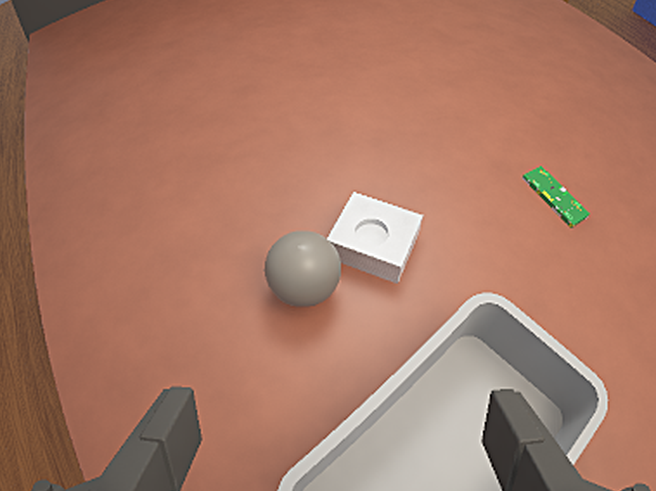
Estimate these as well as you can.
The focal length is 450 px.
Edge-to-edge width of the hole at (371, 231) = 32 millimeters
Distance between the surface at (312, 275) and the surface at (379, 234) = 97 millimeters
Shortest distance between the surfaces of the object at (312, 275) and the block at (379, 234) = 6 millimeters
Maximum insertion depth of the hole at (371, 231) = 8 millimeters
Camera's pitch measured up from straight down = 35°
